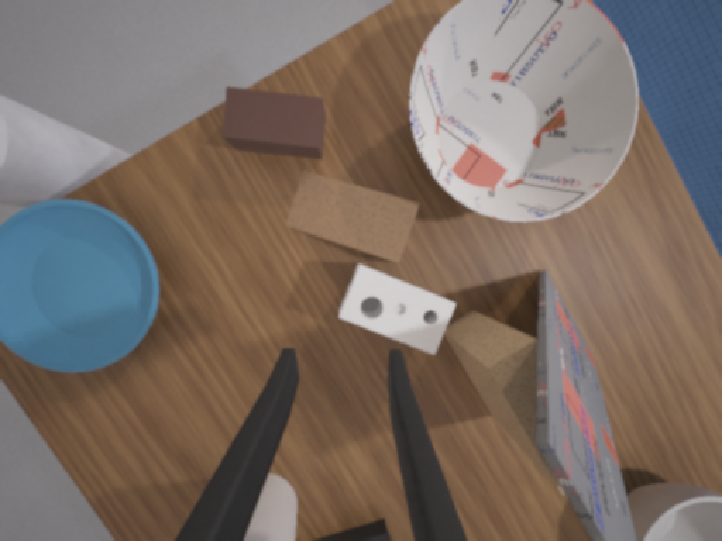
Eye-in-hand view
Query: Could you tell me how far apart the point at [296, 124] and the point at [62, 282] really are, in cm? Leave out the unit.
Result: 23.3
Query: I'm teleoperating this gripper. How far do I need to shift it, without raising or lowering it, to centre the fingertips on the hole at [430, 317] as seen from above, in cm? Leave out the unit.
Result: 6.2
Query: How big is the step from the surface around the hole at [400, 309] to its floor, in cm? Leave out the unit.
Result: 0.4
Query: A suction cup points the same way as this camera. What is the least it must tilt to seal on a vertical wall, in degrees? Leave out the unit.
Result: 86
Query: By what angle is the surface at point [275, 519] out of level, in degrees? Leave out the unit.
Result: 82
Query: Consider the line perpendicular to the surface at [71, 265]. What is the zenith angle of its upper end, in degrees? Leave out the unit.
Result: 0
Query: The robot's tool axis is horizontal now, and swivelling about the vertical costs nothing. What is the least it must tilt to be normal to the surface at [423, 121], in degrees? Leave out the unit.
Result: 35
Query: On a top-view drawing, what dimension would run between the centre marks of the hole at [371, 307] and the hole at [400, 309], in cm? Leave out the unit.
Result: 2.1
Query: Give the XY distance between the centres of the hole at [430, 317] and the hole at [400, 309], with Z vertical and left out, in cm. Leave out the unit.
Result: 2.3
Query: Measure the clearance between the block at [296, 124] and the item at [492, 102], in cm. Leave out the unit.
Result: 6.6
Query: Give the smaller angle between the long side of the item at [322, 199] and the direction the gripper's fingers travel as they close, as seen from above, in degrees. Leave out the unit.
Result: 18
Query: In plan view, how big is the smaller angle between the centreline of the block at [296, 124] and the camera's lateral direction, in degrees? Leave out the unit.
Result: 5
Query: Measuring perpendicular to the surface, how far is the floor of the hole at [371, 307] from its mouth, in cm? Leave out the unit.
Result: 2.6
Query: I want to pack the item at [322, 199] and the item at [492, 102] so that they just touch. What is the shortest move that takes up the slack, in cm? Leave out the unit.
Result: 2.2
